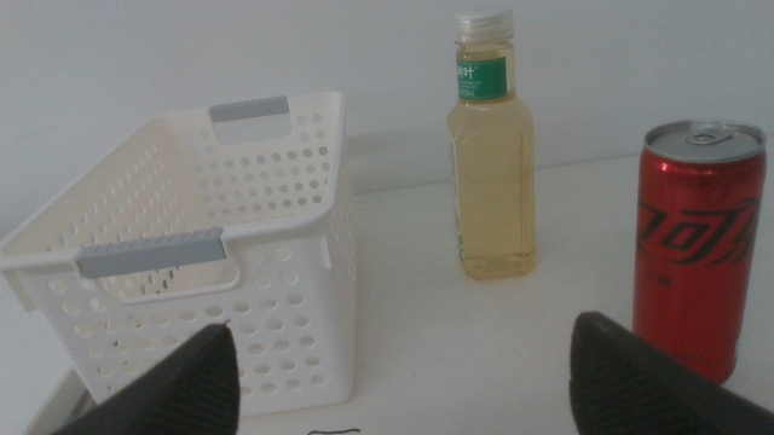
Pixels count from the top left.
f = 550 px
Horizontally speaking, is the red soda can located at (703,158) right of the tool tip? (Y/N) Y
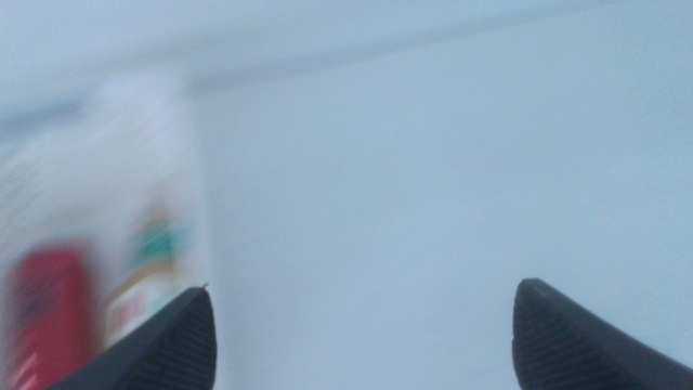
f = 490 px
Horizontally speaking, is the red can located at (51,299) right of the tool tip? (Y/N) N
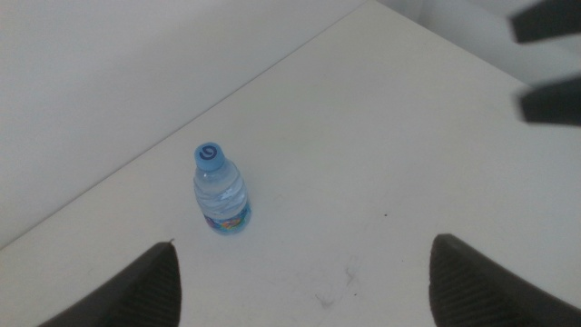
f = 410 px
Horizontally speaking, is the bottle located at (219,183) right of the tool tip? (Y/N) N
